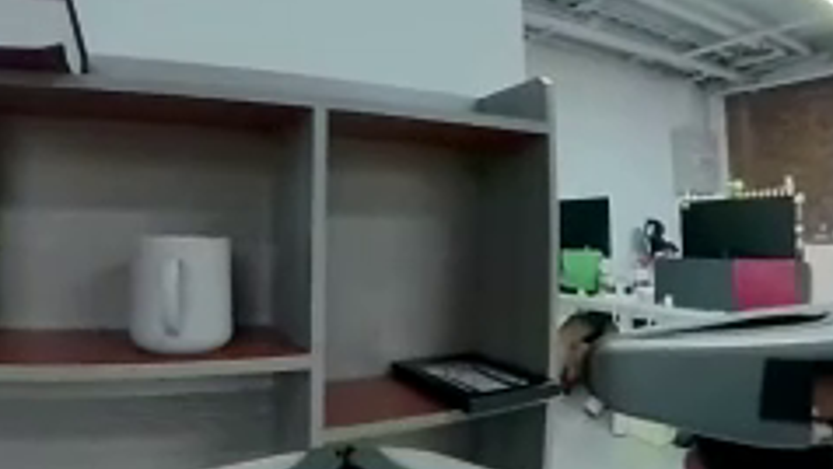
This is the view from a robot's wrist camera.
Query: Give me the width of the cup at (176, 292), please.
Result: 8.0 centimeters
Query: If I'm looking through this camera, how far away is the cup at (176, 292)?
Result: 38.8 centimeters
